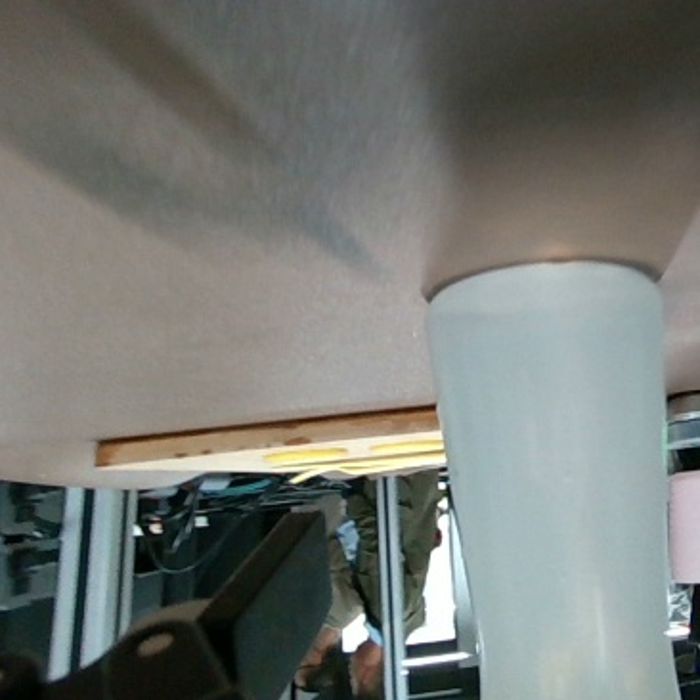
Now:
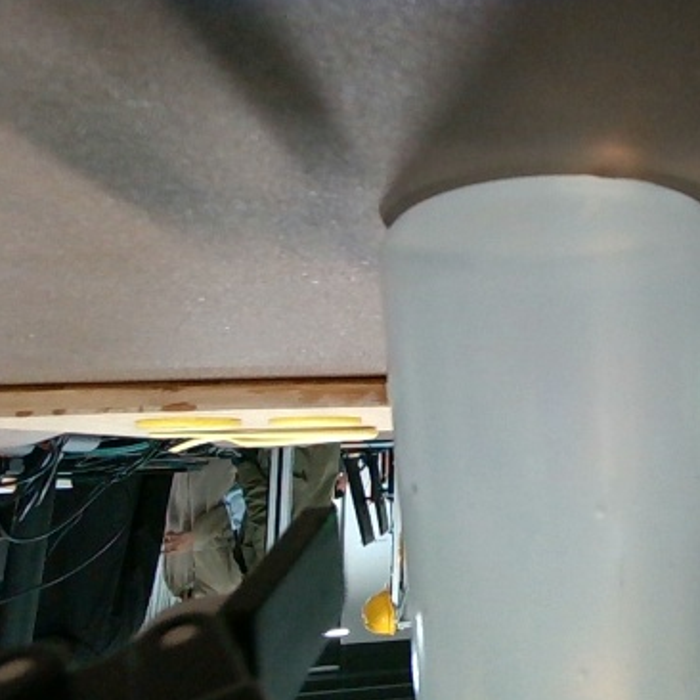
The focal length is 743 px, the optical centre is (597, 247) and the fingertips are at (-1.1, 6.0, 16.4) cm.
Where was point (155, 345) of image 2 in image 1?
[279, 393]
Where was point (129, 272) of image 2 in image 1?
[263, 345]
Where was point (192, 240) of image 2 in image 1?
[304, 322]
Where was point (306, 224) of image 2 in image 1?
[376, 307]
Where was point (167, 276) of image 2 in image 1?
[287, 345]
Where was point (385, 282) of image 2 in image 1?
[430, 343]
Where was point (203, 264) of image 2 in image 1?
[312, 336]
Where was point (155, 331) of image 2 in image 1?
[279, 383]
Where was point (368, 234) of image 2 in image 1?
[417, 309]
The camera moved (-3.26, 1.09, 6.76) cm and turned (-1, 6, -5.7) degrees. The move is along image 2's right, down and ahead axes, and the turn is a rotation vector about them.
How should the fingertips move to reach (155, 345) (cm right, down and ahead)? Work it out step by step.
In image 1: (279, 393)
Lens distortion: small, but there's too little parallax to triangulate reliably
Depth ≈ 28.5 cm
Right of the camera ≈ -17.1 cm
Down from the camera ≈ 3.8 cm
From the fingertips = (right, down, depth) − fingertips = (-17.1, 3.8, 28.5) − (-1.1, 6.0, 16.4) = (-16.0, -2.2, 12.1) cm
If I closed now, would that point be between the fingertips? no
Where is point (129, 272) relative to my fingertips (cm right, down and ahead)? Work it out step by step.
In image 1: (263, 345)
Lens distortion: small, but there's too little parallax to triangulate reliably
Depth ≈ 17.9 cm
Right of the camera = (x − centre x) × depth ÷ focal length = (129 − 597) × 17.9 ÷ 743 = -11.3 cm
Down from the camera = (y − centre y) × depth ÷ focal length = (272 − 247) × 17.9 ÷ 743 = 0.6 cm
From the fingertips = (right, down, depth) − fingertips = (-11.3, 0.6, 17.9) − (-1.1, 6.0, 16.4) = (-10.2, -5.4, 1.5) cm
If I closed now, would that point be between the fingertips? no
